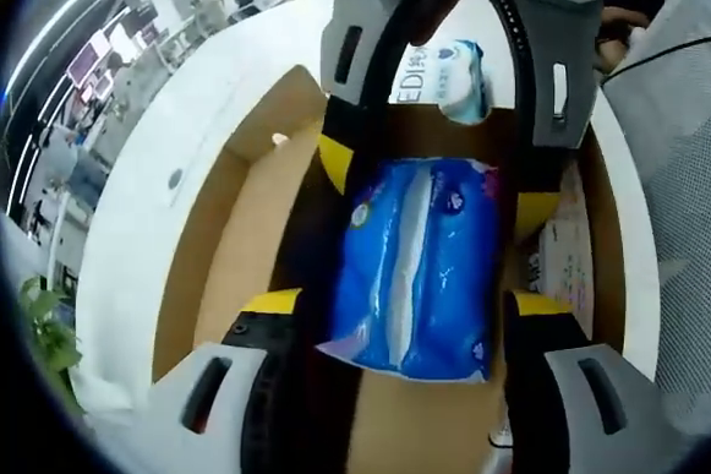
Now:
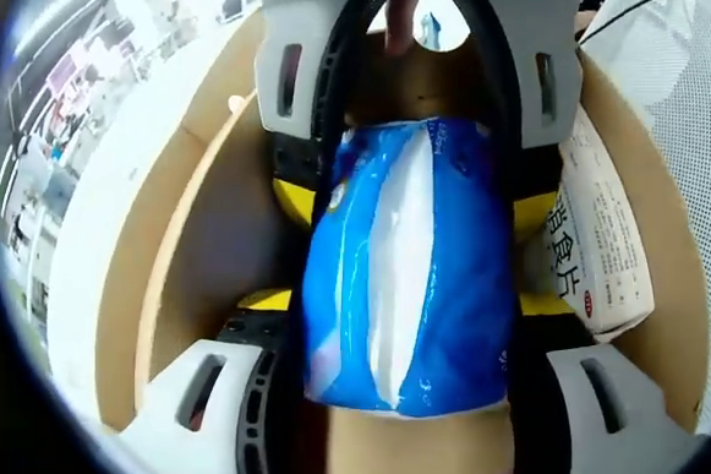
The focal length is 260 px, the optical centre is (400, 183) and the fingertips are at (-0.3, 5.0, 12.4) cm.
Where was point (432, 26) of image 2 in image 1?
[475, 52]
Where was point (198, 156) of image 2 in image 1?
[242, 178]
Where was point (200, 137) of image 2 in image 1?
[245, 158]
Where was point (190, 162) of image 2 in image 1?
[235, 183]
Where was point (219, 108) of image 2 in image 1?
[264, 140]
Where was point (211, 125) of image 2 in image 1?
[255, 150]
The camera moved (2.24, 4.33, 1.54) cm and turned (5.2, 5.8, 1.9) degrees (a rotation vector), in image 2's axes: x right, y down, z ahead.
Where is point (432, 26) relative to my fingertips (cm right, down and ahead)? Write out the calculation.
In image 1: (475, 52)
Lens distortion: too large to triangulate
Estimated depth ≈ 19.5 cm
Right of the camera ≈ 2.8 cm
Down from the camera ≈ -13.7 cm
From the fingertips = (right, down, depth) - fingertips = (2.8, -13.7, 19.5) - (-0.3, 5.0, 12.4) = (3.1, -18.7, 7.1) cm
Is that point where the fingertips would close? no
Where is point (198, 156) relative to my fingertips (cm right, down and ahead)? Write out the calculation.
In image 1: (242, 178)
Lens distortion: too large to triangulate
Estimated depth ≈ 18.1 cm
Right of the camera ≈ -18.1 cm
Down from the camera ≈ -2.5 cm
From the fingertips = (right, down, depth) - fingertips = (-18.1, -2.5, 18.1) - (-0.3, 5.0, 12.4) = (-17.8, -7.5, 5.7) cm
Is that point where the fingertips would close? no
